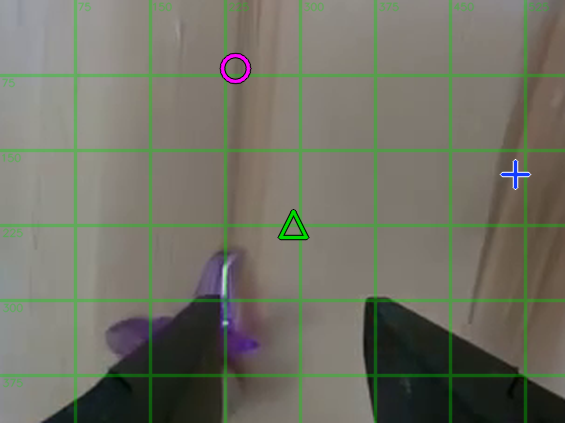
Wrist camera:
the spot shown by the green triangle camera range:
13.5 cm.
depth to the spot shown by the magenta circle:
13.0 cm.
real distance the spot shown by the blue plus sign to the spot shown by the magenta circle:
6.1 cm.
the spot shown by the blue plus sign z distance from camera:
12.4 cm.
